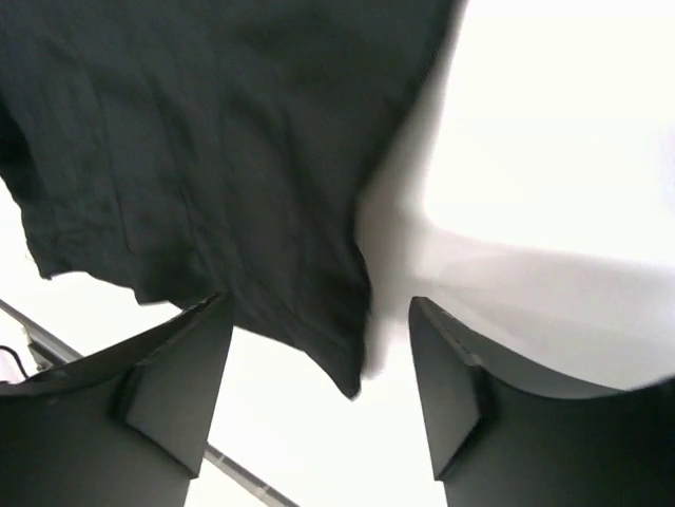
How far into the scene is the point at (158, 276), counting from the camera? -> Roughly 255 millimeters
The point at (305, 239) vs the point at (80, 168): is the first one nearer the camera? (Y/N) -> Y
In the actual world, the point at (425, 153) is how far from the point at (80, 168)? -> Roughly 238 millimeters
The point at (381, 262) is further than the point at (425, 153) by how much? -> Roughly 34 millimeters
